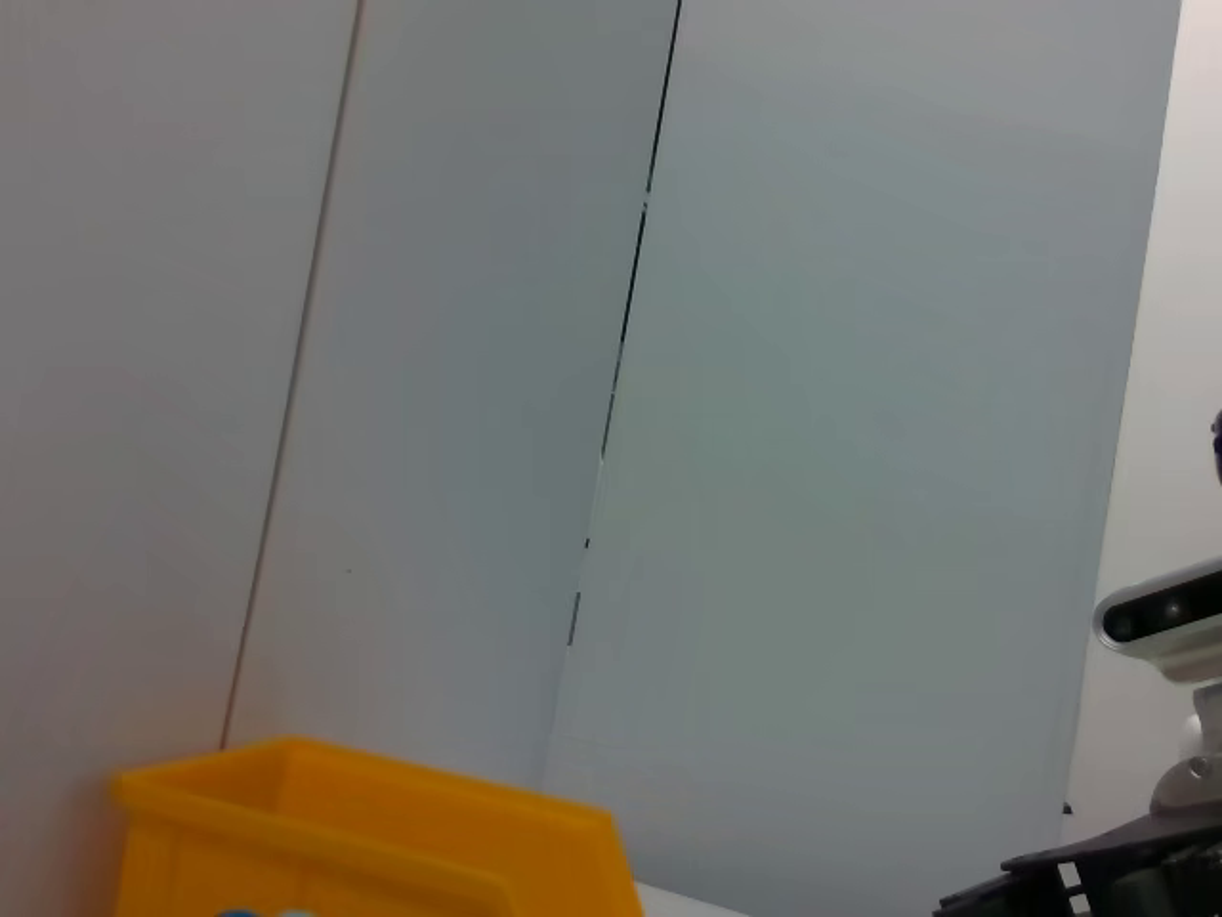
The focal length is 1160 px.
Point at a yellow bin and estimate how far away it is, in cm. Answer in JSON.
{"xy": [363, 839], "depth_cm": 46.1}
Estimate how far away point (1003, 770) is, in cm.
89.8
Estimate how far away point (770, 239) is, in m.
0.97
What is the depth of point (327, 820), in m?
0.60
